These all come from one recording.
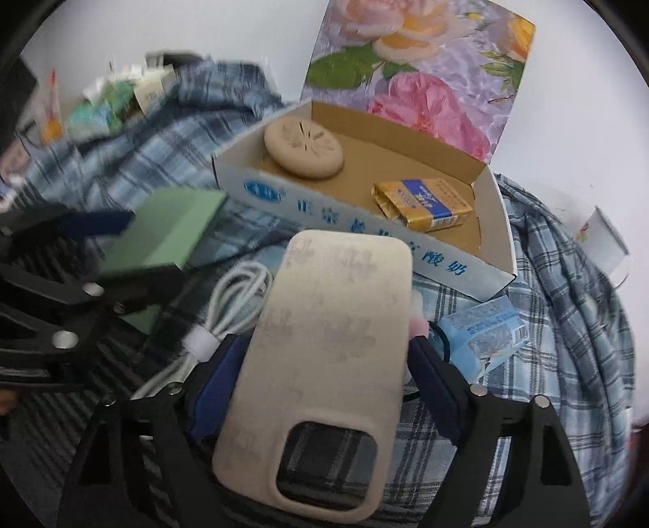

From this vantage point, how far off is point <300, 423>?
I'd estimate 8.7 cm.

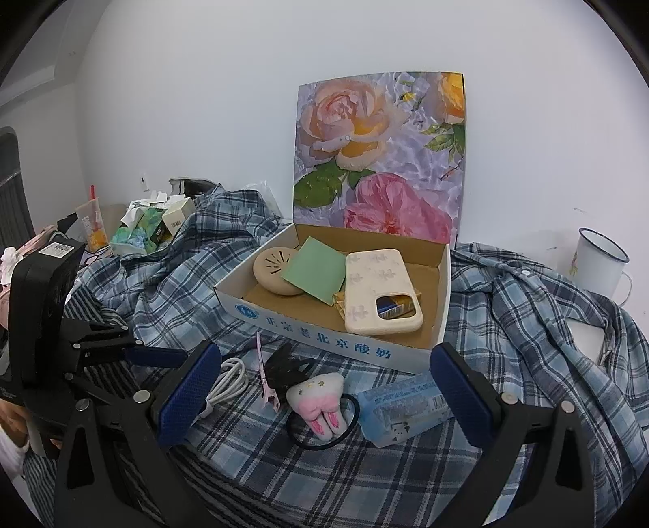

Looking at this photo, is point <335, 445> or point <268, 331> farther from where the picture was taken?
Point <268, 331>.

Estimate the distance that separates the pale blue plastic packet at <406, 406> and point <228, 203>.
My estimate is 46.2 cm.

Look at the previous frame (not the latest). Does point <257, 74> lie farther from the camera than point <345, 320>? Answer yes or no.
Yes.

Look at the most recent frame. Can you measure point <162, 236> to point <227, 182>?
I get 22.9 cm.

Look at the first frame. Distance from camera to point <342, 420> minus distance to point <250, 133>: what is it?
That's about -10.3 cm.

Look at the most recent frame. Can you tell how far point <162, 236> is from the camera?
It's roughly 45.8 cm from the lens.

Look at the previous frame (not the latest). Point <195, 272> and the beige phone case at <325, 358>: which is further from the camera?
Point <195, 272> is further.

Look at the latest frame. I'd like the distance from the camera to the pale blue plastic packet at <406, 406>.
Roughly 14.4 cm.

